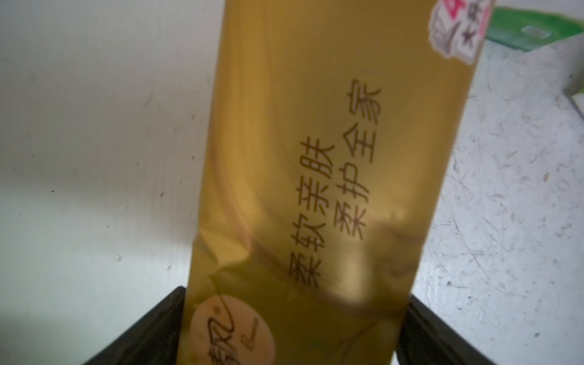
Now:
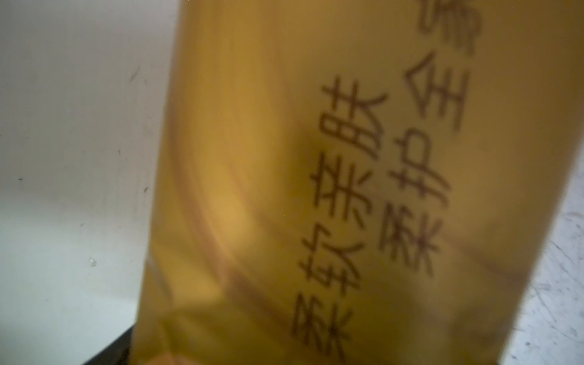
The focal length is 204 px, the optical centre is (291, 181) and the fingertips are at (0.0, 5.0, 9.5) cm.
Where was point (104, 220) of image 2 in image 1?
[126, 222]
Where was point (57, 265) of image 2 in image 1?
[88, 262]
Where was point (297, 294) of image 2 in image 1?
[291, 252]
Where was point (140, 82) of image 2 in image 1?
[153, 107]
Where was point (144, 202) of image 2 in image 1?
[162, 204]
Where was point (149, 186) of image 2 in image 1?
[166, 192]
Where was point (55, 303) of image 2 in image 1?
[87, 294]
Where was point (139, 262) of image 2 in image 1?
[157, 254]
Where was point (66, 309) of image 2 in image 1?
[97, 298]
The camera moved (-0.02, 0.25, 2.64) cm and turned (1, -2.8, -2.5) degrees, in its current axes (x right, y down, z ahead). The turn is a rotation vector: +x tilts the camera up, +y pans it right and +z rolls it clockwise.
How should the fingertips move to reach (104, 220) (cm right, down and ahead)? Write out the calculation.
In image 1: (126, 222)
Lens distortion: small
Without the rotation = (126, 222) rotated by (-1, 2.8, 2.5) degrees = (140, 217)
Disparity in x = 140 - 104 = 36 px
Pixels from centre = 140 - 291 = -151 px
Depth = (focal length * move right - pixels from centre * move ahead) / disparity = (204 * (-0.02) - (-151) * 2.64) / 36 = (-4.08 - (-398.64)) / 36 = 394.56 / 36 = 11.0 cm
Right of the camera = (x - centre x) * depth / focal length = (104 - 291) * 11.0 / 204 = -10.1 cm
Down from the camera = (y - centre y) * depth / focal length = (220 - 181) * 11.0 / 204 = 2.1 cm
Offset = (right, down, depth) - fingertips = (-10.1, 2.1, 11.0) - (0.0, 5.0, 9.5) = (-10.1, -2.9, 1.5) cm
Would the fingertips close on that exact spot? no
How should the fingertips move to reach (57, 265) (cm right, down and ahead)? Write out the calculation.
In image 1: (88, 262)
Lens distortion: small
Without the rotation = (88, 262) rotated by (-1, 2.8, 2.5) degrees = (103, 254)
Disparity in x = 103 - 57 = 46 px
Pixels from centre = 103 - 291 = -188 px
Depth = (focal length * move right - pixels from centre * move ahead) / disparity = (204 * (-0.02) - (-188) * 2.64) / 46 = (-4.08 - (-496.32)) / 46 = 492.24 / 46 = 10.7 cm
Right of the camera: about -12.3 cm
Down from the camera: about 4.1 cm
Offset = (right, down, depth) - fingertips = (-12.3, 4.1, 10.7) - (0.0, 5.0, 9.5) = (-12.3, -0.9, 1.2) cm
Would the fingertips close on that exact spot? no
